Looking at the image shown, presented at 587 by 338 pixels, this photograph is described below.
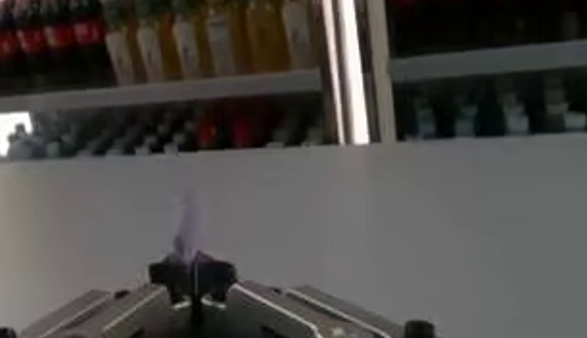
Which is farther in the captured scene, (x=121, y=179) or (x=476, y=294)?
(x=121, y=179)

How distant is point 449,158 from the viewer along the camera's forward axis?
0.595 meters

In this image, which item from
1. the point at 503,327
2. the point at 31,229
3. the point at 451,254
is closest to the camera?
the point at 503,327

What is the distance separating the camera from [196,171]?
64.2 cm

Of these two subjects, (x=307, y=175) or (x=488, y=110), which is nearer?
(x=307, y=175)

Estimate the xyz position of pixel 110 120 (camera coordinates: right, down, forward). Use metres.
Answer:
(-0.451, -0.120, 1.516)

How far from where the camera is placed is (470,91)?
1.303 meters

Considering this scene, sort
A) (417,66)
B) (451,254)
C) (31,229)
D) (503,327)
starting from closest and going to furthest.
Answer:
(503,327), (451,254), (31,229), (417,66)

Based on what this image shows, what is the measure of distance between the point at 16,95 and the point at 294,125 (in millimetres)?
608

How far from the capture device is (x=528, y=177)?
21.47 inches

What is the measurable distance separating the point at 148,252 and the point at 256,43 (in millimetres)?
726

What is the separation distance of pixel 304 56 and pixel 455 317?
80.1 cm

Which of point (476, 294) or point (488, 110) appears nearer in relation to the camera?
point (476, 294)

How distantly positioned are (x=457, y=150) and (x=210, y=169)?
0.760ft

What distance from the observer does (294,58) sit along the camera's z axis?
1.155 m

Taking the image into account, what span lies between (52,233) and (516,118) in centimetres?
84.3

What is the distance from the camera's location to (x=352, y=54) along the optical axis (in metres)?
1.018

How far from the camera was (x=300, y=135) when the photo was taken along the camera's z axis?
130.6cm

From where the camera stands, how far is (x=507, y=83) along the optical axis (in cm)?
126.9

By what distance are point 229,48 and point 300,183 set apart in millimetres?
645

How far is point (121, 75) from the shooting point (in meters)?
1.246

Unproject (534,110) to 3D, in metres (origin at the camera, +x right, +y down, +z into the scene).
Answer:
(0.412, -0.105, 1.206)

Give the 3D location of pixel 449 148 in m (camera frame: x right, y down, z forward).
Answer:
(0.137, -0.019, 0.611)
